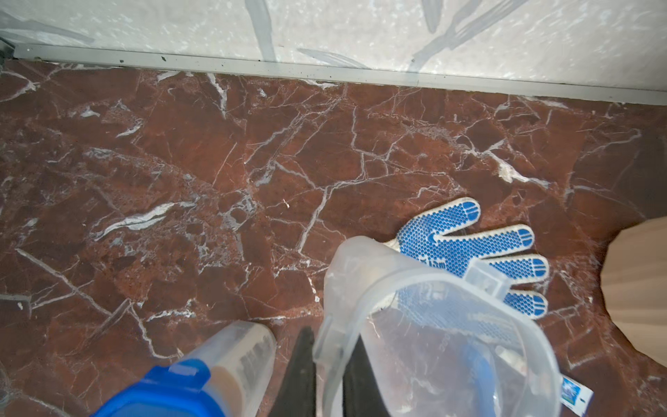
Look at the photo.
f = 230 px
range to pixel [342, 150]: 30.0 cm
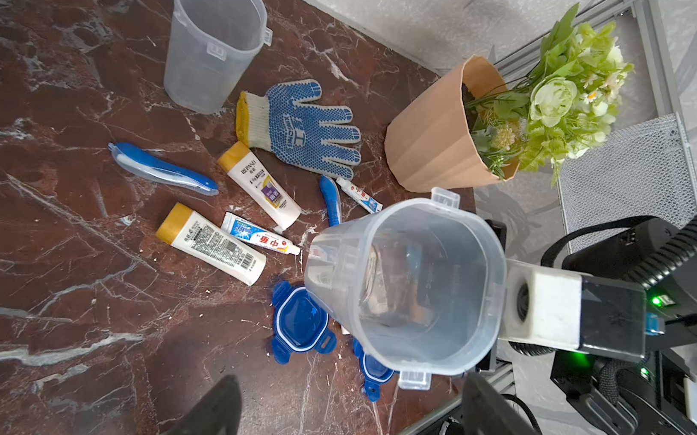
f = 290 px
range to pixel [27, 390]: 24.3 cm
